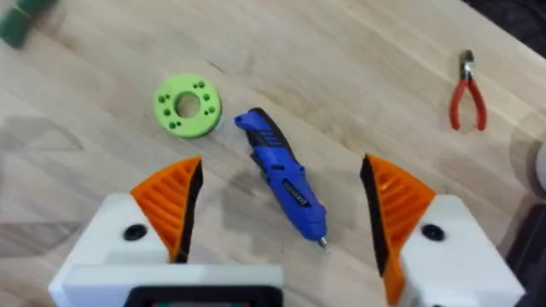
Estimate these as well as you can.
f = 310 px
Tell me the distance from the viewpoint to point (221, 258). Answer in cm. 44.4
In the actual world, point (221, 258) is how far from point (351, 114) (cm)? 28.9
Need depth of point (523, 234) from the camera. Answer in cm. 49.2
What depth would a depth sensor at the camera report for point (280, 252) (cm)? 45.5
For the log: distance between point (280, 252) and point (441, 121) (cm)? 32.8
